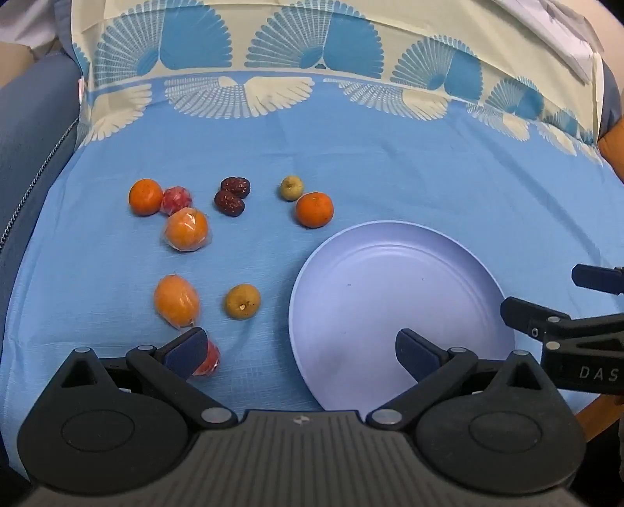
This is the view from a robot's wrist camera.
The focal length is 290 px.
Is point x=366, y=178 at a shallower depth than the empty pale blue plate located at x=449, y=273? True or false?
false
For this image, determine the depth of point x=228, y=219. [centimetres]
28.3 cm
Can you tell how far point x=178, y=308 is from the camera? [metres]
0.196 m
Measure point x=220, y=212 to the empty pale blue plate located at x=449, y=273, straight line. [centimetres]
23.7 cm
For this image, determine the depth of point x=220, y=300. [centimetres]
23.0 cm
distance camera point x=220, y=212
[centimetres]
28.8 cm
